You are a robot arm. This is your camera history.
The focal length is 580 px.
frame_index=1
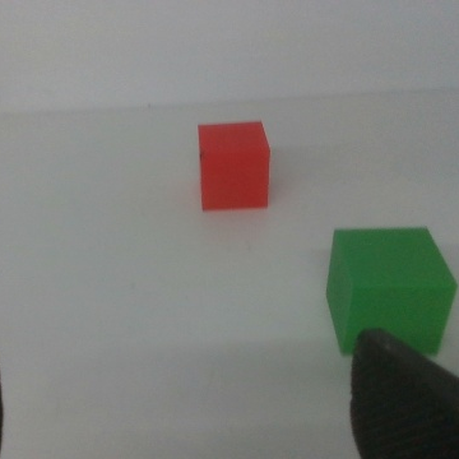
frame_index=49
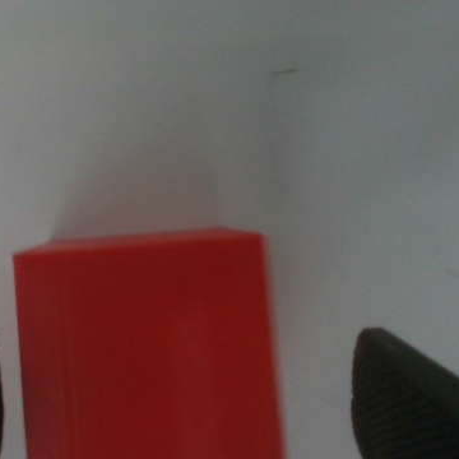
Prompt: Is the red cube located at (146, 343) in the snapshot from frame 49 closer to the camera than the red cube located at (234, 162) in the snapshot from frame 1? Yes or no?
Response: yes

